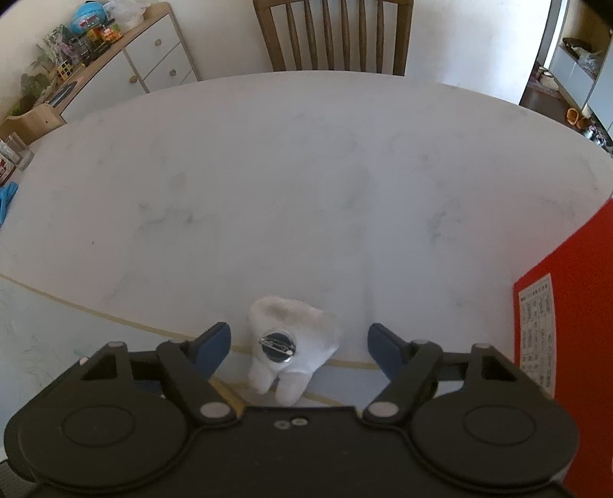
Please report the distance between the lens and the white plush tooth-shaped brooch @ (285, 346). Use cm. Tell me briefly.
The depth is 13.9 centimetres.
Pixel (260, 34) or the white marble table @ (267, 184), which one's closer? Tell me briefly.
the white marble table @ (267, 184)
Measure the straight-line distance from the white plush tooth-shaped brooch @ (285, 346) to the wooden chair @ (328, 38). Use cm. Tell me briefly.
Approximately 91.4 centimetres.
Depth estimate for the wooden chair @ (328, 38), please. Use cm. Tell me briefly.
Estimated at 67.9 centimetres.
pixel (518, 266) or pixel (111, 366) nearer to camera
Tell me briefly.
Should be pixel (111, 366).
